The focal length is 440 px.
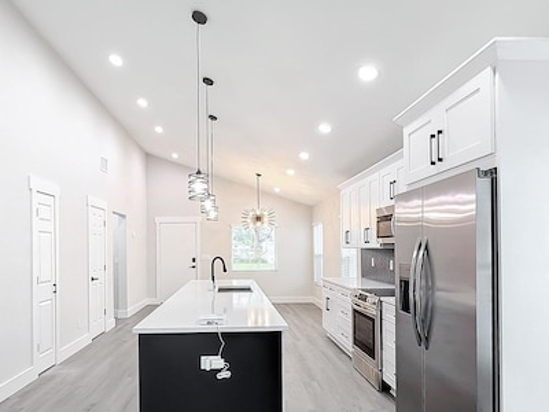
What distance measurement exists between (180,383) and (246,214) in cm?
789

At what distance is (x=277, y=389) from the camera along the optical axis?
102 inches

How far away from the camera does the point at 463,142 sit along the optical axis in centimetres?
245

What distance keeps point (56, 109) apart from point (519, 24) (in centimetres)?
477

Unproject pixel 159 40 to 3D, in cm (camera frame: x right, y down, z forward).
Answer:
(-113, -160, 441)

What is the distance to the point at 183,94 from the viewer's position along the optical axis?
5690 millimetres

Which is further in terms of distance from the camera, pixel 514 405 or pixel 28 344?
pixel 28 344

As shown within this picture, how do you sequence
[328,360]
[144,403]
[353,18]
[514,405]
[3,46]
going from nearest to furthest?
1. [514,405]
2. [144,403]
3. [353,18]
4. [3,46]
5. [328,360]

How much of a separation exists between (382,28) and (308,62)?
86 centimetres

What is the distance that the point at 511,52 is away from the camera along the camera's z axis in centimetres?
222

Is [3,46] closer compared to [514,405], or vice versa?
[514,405]

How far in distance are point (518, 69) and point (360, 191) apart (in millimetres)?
3501

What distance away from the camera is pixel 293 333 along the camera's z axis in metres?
6.82

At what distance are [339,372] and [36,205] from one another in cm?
374

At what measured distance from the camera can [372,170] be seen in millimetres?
5171

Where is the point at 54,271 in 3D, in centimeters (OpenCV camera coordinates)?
(-258, 76, 488)

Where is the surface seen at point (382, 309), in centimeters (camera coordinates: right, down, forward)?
(98, 96, 401)

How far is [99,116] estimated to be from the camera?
6.89 metres

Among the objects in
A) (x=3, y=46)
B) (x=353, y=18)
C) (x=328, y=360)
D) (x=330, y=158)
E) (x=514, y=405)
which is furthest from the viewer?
(x=330, y=158)

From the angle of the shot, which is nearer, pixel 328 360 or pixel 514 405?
pixel 514 405

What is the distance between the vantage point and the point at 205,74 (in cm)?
492

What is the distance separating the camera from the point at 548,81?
2.25 metres

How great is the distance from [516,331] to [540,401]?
349 mm
